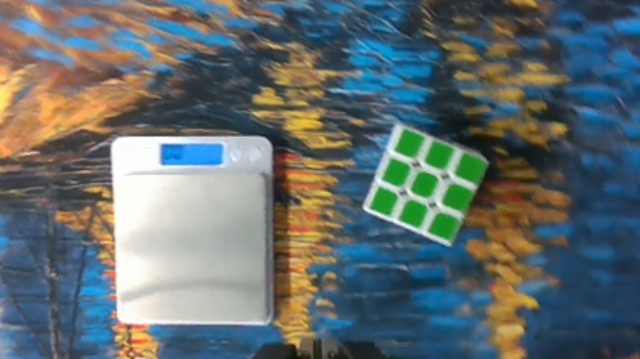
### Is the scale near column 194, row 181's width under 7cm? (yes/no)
no

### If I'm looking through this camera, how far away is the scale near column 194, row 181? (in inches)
17.6in

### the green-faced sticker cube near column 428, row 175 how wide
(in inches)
2.2in

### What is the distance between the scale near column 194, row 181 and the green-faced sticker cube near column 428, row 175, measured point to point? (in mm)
152mm

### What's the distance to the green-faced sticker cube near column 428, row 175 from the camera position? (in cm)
39.9cm

